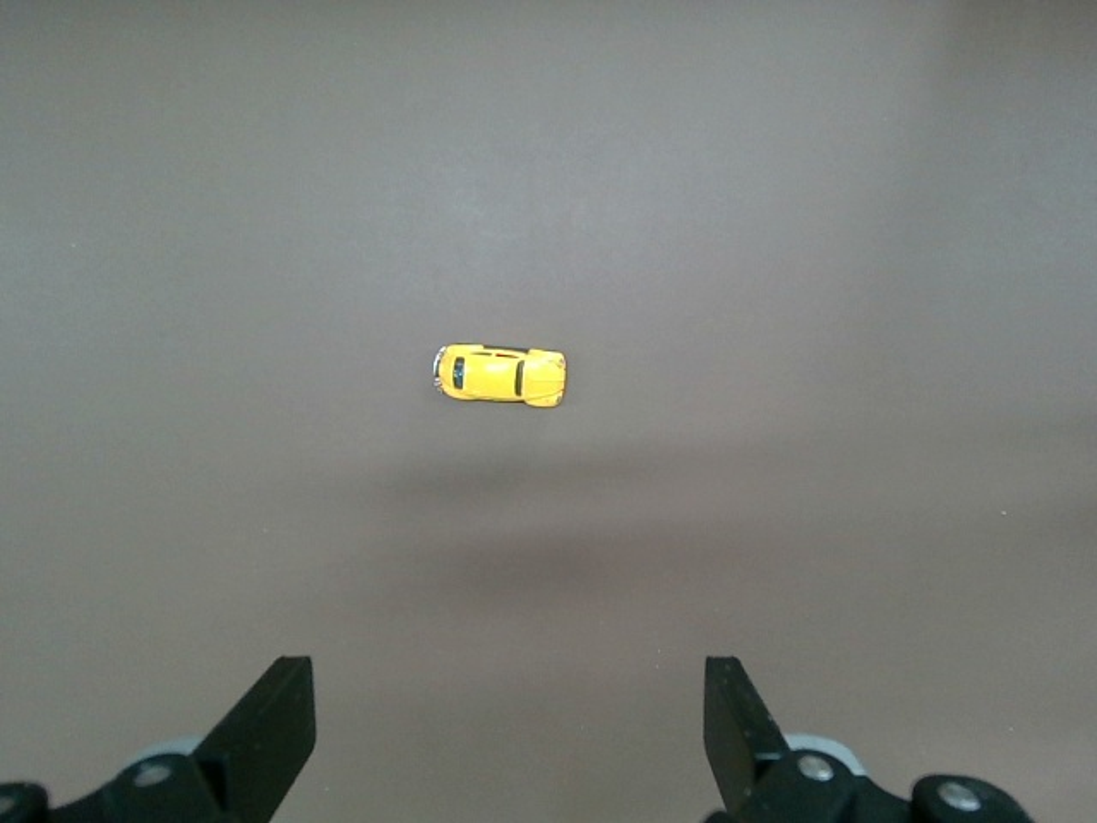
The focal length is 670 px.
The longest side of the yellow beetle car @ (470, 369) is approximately 11 centimetres.
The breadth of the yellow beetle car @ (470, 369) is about 5 centimetres.
